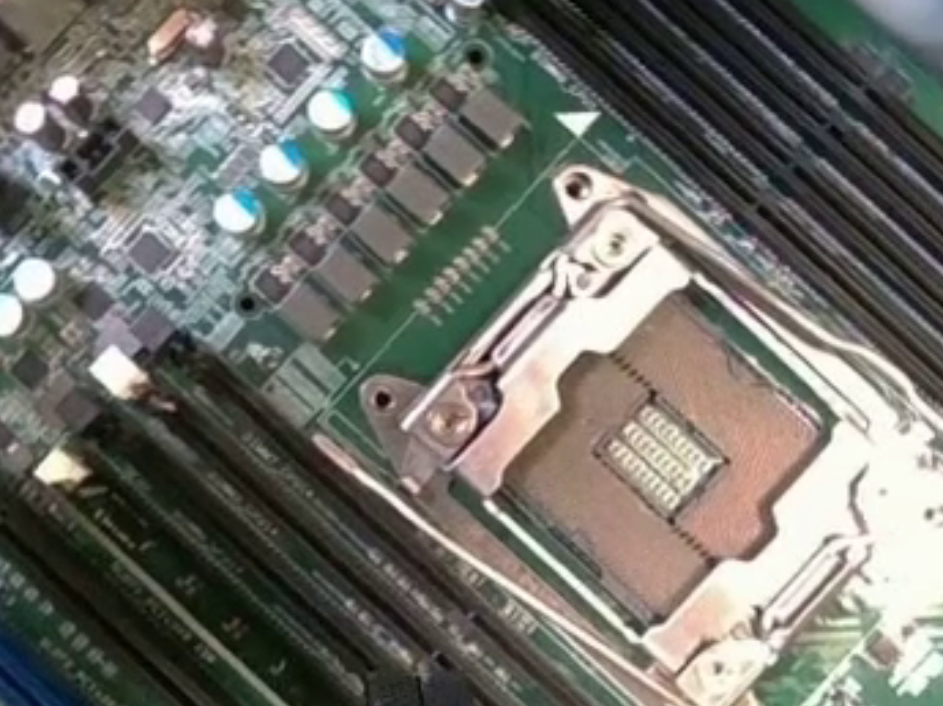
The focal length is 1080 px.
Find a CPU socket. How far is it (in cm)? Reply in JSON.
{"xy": [668, 447], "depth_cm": 20.8}
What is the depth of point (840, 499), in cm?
20.3
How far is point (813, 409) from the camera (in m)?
0.21
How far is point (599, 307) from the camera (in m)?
0.20
